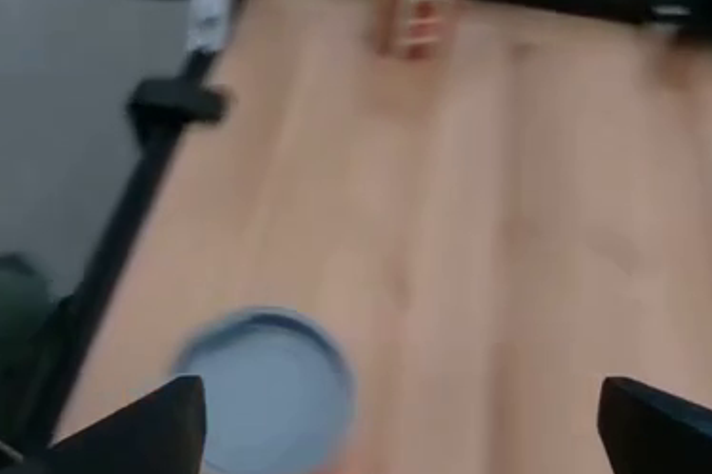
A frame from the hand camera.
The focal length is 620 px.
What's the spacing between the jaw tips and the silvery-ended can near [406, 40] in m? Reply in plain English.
0.36 m from the fingertips.
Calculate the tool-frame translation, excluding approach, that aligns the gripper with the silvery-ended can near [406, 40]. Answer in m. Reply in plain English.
The gripper should go 0.03 m right and 0.07 m up.
